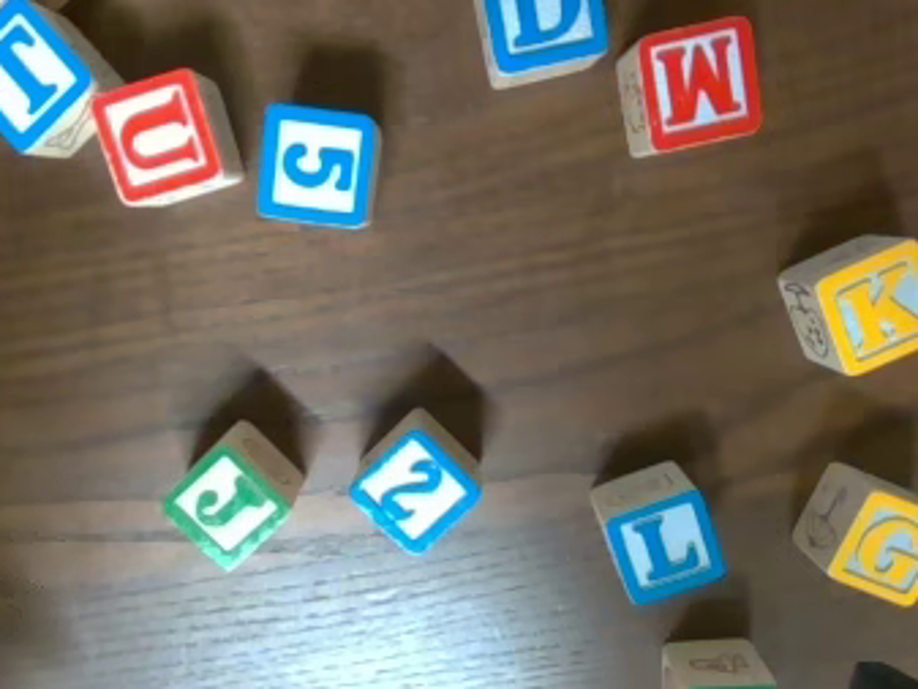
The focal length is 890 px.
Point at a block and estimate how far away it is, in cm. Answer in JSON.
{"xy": [859, 292], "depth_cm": 24.6}
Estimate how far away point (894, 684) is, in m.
0.09
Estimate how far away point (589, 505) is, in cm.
29.6
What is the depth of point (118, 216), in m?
0.28
